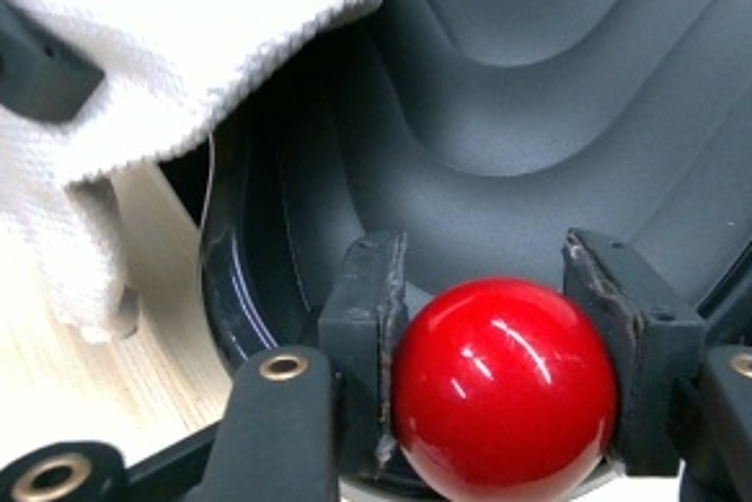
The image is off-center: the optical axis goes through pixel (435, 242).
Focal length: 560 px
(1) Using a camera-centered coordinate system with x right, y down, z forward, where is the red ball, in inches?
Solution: 0.3, 0.7, 2.9
